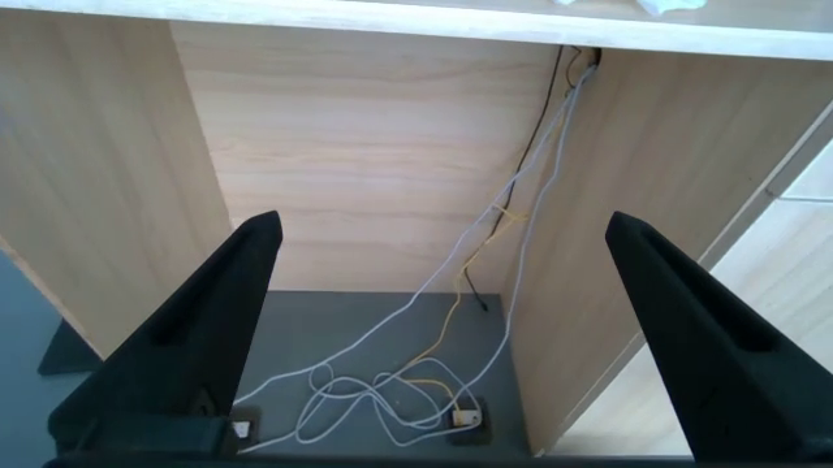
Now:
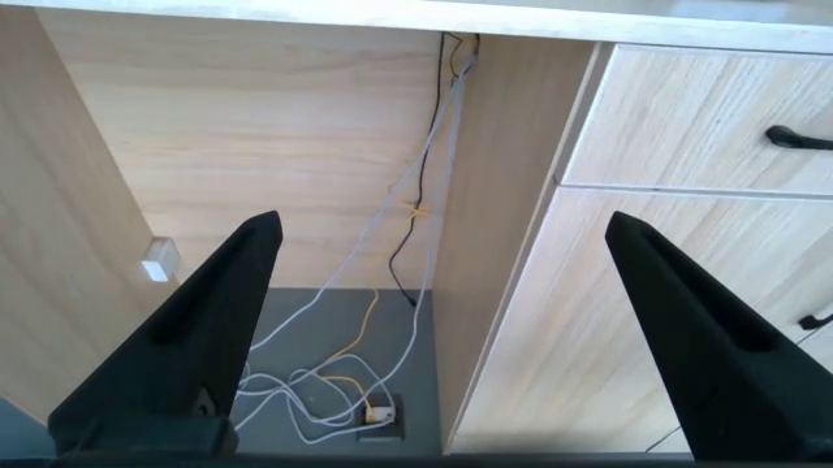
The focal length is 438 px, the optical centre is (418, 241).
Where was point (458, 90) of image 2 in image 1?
[573, 100]
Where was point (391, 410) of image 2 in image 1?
[476, 413]
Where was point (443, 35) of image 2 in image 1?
[561, 48]
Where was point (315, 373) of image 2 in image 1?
[398, 377]
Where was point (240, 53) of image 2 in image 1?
[358, 63]
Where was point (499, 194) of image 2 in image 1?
[660, 204]
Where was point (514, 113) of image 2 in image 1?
[694, 128]
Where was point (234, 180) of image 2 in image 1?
[328, 185]
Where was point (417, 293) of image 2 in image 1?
[487, 296]
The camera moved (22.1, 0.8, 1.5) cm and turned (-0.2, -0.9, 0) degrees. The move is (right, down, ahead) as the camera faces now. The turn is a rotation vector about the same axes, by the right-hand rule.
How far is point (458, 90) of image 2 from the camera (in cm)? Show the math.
In image 1: (573, 100)
Lens distortion: small
With the camera's turn undone = (573, 100) rotated by (0.2, 0.9, 0) degrees = (581, 97)
Shift in x = 581 − 458 = 123 px
Pixels from centre = 581 − 418 = 163 px
Depth = (focal length × move right − pixels from centre × move ahead) / shift = (438 × 22.1 − 163 × 1.5) / 123 = (9679.8 − 244.5) / 123 = 9435.3 / 123 = 76.7 cm
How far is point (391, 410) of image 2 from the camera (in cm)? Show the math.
In image 1: (476, 413)
Lens distortion: small
With the camera's turn undone = (476, 413) rotated by (0.2, 0.9, 0) degrees = (483, 412)
Shift in x = 483 − 391 = 92 px
Pixels from centre = 483 − 418 = 65 px
Depth = (focal length × move right − pixels from centre × move ahead) / shift = (438 × 22.1 − 65 × 1.5) / 92 = (9679.8 − 97.5) / 92 = 9582.3 / 92 = 104.2 cm
